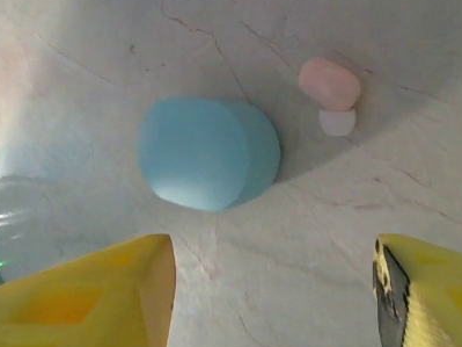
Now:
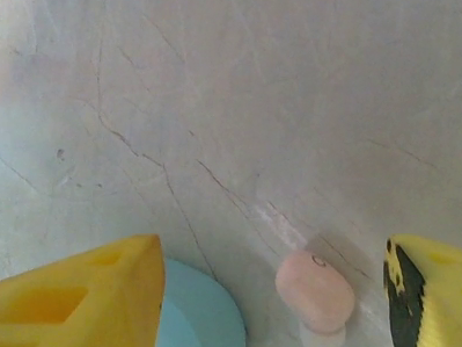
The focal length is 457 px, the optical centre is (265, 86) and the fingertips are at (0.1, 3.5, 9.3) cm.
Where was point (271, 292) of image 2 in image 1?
[299, 109]
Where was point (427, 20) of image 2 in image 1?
out of view
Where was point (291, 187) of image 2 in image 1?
[310, 19]
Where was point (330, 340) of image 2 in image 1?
[343, 115]
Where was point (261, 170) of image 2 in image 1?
[287, 13]
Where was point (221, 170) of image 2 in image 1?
[257, 22]
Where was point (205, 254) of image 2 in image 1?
[246, 92]
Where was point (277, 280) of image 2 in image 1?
[299, 78]
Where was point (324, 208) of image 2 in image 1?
[336, 27]
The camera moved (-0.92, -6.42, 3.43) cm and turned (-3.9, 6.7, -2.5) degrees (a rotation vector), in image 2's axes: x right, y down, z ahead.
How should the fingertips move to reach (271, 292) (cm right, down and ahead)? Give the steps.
Match in image 1: (299, 109)
Lens distortion: small
Without the rotation = (299, 109) rotated by (3.9, -6.7, 2.5) degrees = (245, 78)
Parallax in y = 78 − 292 = -214 px
Pixels from centre = 78 − 86 = -8 px
Depth = (focal length × move down − pixels from centre × move ahead) ÷ parallax = (457 × (-6.42) − (-8) × 3.43) ÷ (-214) = (-2933.94 − (-27.44)) ÷ (-214) = -2906.5 ÷ (-214) = 13.6 cm
Right of the camera = (x − centre x) × depth ÷ focal length = (271 − 265) × 13.6 ÷ 457 = 0.2 cm
Down from the camera = (y − centre y) × depth ÷ focal length = (292 − 86) × 13.6 ÷ 457 = 6.1 cm
Offset = (right, down, depth) − fingertips = (0.2, 6.1, 13.6) − (0.1, 3.5, 9.3) = (0.1, 2.6, 4.3) cm
Would the fingertips close on that exact spot? no
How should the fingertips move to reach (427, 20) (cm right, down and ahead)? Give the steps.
Match in image 1: out of view, so can't triangulate
Estimated depth ≈ 11.2 cm
Right of the camera = (x − centre x) × depth ÷ focal length = (427 − 265) × 11.2 ÷ 457 = 4.0 cm
Down from the camera = (y − centre y) × depth ÷ focal length = (20 − 86) × 11.2 ÷ 457 = -1.6 cm
Offset = (right, down, depth) − fingertips = (4.0, -1.6, 11.2) − (0.1, 3.5, 9.3) = (3.9, -5.1, 1.9) cm
Would the fingertips close on that exact spot? no
